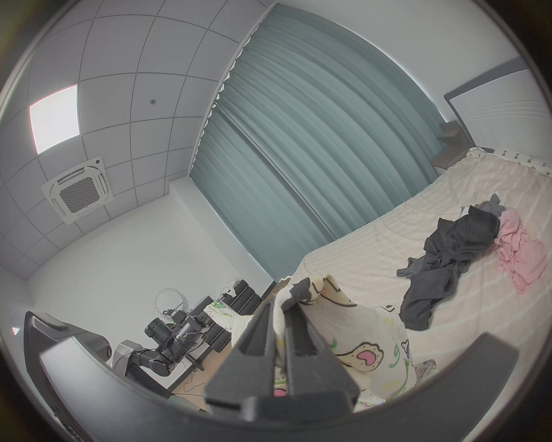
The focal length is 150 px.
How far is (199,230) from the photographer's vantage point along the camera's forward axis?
8.682 ft

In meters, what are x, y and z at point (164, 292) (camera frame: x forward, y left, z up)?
(1.985, 1.853, -1.191)

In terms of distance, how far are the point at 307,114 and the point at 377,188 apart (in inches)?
40.65

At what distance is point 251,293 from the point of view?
2.523 metres

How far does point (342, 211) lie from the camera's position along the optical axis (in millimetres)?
1577

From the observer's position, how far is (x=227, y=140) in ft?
6.461

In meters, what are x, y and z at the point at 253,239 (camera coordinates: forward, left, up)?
(2.607, 0.388, -0.331)

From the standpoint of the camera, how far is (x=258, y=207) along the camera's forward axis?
2222mm

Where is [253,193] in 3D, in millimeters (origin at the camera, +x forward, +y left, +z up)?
(2149, 321, 400)

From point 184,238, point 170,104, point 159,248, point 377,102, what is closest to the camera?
point 377,102

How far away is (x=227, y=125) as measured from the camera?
1853mm

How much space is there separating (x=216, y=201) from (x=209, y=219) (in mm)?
376

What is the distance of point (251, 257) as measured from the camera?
2889 millimetres

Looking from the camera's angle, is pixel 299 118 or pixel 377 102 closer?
pixel 377 102

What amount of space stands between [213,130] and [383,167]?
236.2 cm

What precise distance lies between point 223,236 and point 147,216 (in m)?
1.632

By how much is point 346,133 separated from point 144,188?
323.4 cm

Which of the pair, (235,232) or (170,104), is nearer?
(170,104)

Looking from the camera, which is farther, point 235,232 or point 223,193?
point 235,232

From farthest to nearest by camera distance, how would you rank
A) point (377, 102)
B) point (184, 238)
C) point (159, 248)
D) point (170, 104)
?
1. point (184, 238)
2. point (159, 248)
3. point (170, 104)
4. point (377, 102)

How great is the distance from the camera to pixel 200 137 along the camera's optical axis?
7.338 ft

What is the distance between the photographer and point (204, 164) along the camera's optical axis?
8.132ft

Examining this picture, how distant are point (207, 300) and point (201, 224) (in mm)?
1346
